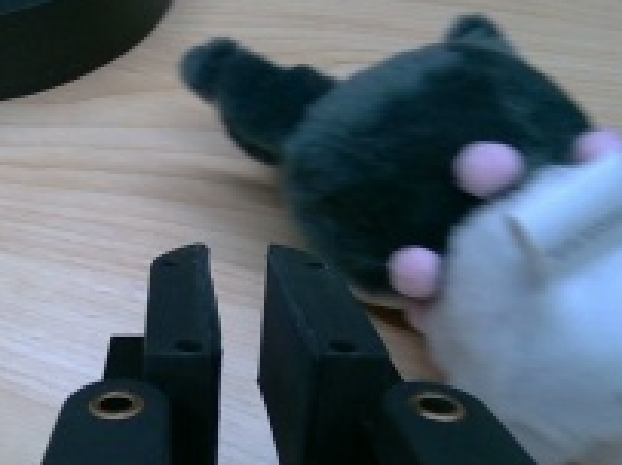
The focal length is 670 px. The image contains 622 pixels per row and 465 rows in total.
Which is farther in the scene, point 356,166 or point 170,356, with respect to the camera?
point 356,166

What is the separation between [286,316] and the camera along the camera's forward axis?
88mm

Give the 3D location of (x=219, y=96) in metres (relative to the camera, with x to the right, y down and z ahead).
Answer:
(-0.023, -0.034, 0.168)

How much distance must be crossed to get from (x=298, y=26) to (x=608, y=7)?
112 mm

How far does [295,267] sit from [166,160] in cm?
10.9

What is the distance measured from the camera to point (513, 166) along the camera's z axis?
130 millimetres

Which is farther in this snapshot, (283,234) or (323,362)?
(283,234)

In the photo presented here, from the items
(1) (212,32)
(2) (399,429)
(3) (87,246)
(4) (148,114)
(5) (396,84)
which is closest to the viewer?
(2) (399,429)

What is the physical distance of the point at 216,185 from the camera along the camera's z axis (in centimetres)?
19.1

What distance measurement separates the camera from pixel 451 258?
0.132 m

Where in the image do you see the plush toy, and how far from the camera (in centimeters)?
(513, 240), 11.9 centimeters

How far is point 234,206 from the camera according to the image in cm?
18.6

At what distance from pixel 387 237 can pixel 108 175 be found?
91 millimetres

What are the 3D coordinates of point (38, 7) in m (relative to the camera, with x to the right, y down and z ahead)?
(-0.082, -0.068, 0.193)

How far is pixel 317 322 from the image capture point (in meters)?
0.082

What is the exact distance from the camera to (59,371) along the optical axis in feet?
0.476

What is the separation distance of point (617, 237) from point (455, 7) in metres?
0.172

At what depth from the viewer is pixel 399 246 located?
139mm
